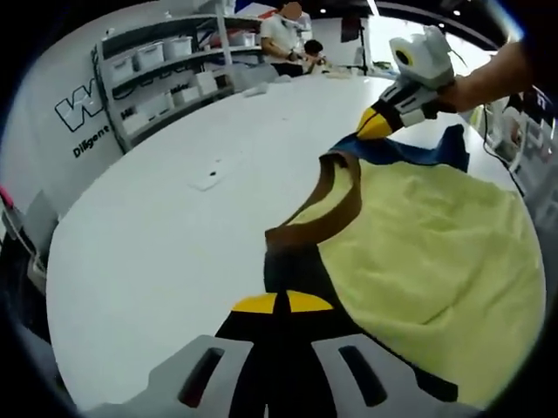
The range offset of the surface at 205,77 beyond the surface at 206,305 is 155.1 cm.
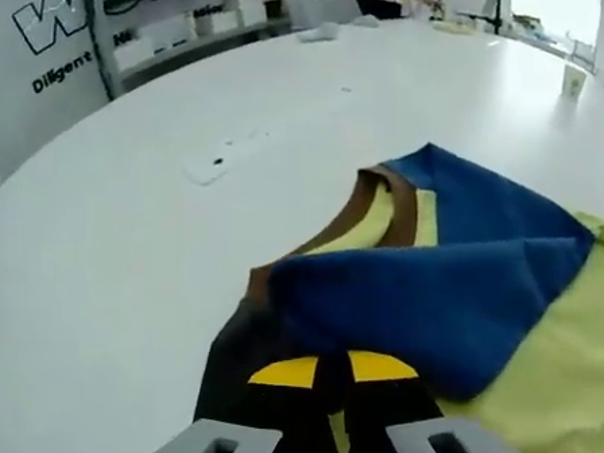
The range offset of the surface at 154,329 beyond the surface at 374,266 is 4.2 cm.
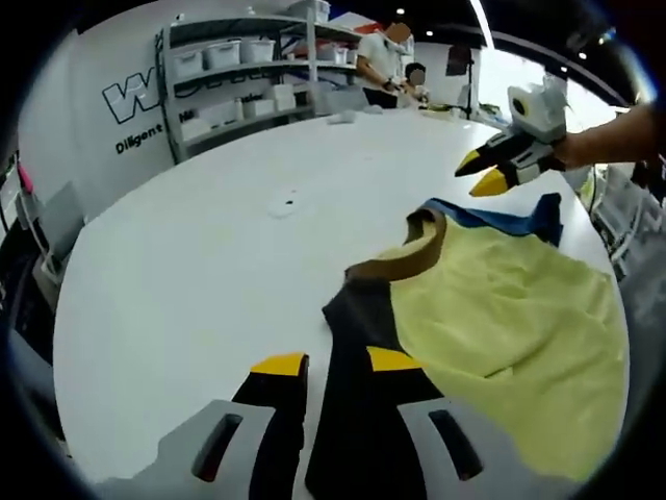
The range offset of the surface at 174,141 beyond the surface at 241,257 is 127.6 cm.
